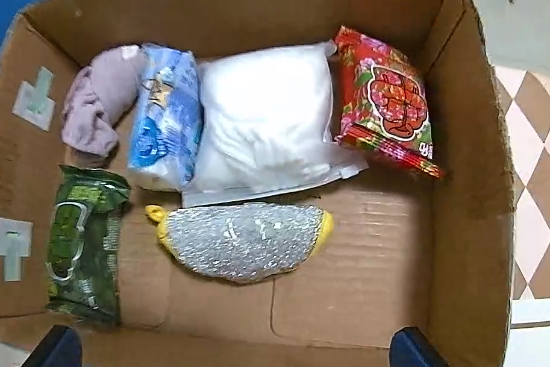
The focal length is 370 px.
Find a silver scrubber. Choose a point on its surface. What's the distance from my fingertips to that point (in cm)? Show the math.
Where the fingertips would meet: at (237, 324), depth ≈ 12.9 cm
Silver scrubber: at (246, 242), depth ≈ 23.4 cm
Ahead = object depth - fingertip depth = 23.4 - 12.9 = 10.5 cm
Right of the fingertips ≈ 0.6 cm
Down from the fingertips ≈ -2.3 cm
Straight-line distance = sqrt(ahead^2 + right^2 + down^2) = sqrt(10.5^2 + 0.6^2 + (-2.3)^2) = 10.8 cm
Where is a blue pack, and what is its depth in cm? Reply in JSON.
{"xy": [168, 116], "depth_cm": 24.2}
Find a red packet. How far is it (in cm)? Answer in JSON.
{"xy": [391, 100], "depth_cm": 21.5}
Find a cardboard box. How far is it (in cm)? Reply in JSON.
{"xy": [478, 152], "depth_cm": 17.8}
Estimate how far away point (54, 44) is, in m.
0.275
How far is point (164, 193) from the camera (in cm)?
28.8
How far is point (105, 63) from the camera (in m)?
0.265
